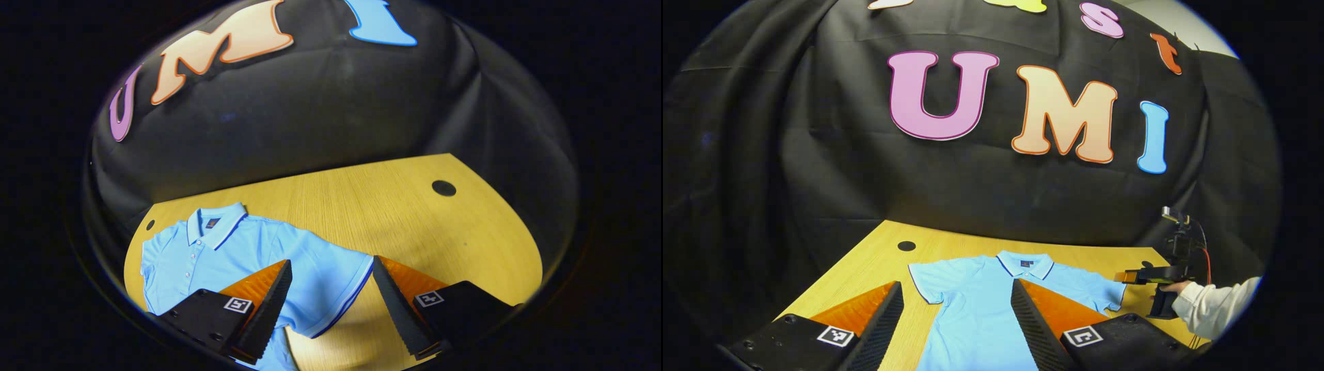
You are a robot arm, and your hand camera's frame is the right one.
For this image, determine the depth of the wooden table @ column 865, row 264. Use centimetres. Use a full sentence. The range from the camera to the wooden table @ column 865, row 264 is 42.8 cm.
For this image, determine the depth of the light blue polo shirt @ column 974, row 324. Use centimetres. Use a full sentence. The range from the camera to the light blue polo shirt @ column 974, row 324 is 32.3 cm.
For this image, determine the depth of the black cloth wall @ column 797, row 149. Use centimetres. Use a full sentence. The range from the camera to the black cloth wall @ column 797, row 149 is 50.4 cm.
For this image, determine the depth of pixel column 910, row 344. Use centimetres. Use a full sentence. The range from the camera to pixel column 910, row 344 is 24.9 cm.
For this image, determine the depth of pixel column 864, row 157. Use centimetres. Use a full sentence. The range from the camera to pixel column 864, row 157 is 58.3 cm.
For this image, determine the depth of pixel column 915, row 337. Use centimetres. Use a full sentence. The range from the camera to pixel column 915, row 337 is 26.8 cm.
